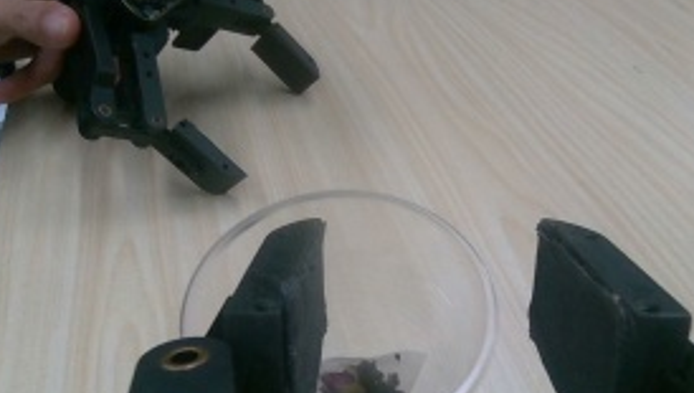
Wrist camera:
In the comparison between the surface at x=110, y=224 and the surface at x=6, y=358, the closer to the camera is the surface at x=6, y=358.
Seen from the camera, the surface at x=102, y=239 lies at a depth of 26.6 cm.
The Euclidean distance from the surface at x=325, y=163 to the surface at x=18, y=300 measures 15.6 cm.
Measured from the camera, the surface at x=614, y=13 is 40.5 cm away.
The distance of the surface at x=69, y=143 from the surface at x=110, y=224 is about 7.5 cm.
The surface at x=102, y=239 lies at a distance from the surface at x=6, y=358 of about 6.5 cm.
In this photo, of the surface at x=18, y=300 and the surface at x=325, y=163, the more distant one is the surface at x=325, y=163.
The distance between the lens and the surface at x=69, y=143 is 31.9 cm.
